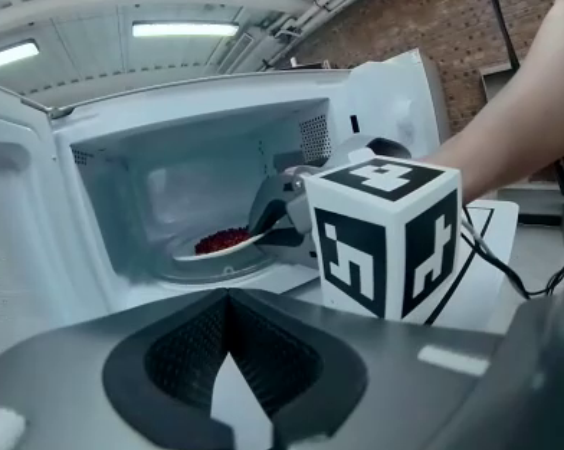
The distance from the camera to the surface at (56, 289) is 0.10 meters.
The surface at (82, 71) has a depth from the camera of 1.72 meters.
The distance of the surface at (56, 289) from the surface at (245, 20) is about 3.33 meters.
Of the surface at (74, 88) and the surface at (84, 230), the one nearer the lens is the surface at (84, 230).
